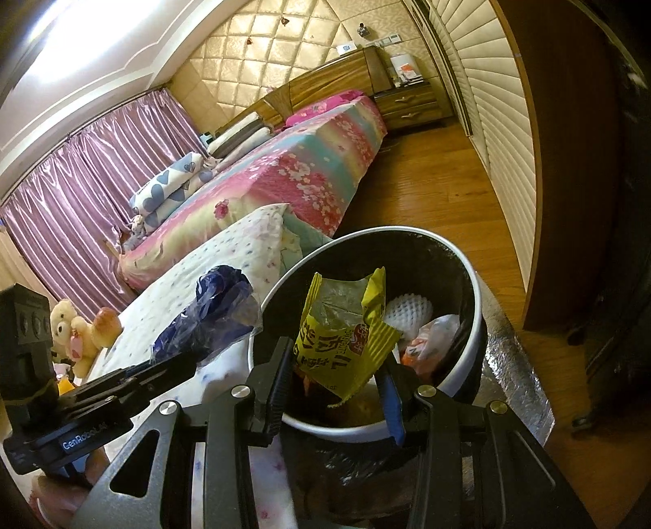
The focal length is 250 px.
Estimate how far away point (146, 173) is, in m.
1.938
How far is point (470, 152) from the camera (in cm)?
116.2
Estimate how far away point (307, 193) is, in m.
0.782
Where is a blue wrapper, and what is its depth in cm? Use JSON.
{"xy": [224, 311], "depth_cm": 16.8}
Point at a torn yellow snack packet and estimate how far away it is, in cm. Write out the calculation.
Location: (344, 340)
Endpoints: (331, 279), (359, 389)
Span in pixels = √((359 - 331)² + (389 - 279)²) = 114 px
Real span ≈ 4.7 cm
Depth = focal length × real span / span in pixels = 250 × 4.7 / 114 = 10.3 cm
